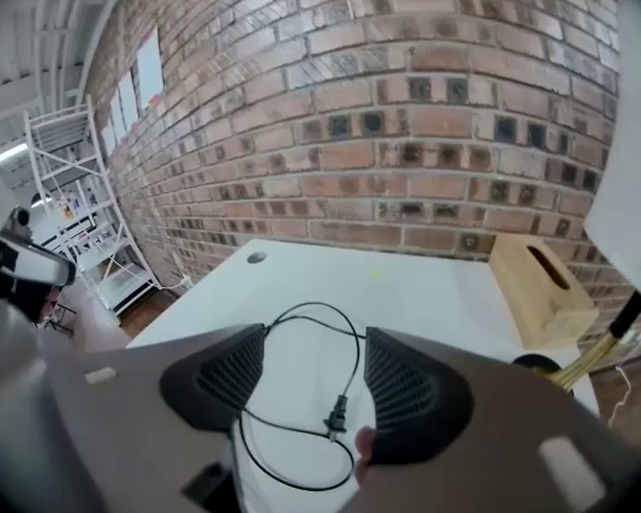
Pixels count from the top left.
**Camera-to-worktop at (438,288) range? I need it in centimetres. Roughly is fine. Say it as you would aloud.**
Thirty-one centimetres

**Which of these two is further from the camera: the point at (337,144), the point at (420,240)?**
The point at (420,240)

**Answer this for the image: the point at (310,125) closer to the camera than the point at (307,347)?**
No

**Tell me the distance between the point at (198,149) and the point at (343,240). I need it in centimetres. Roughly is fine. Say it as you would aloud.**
Fifty-five centimetres

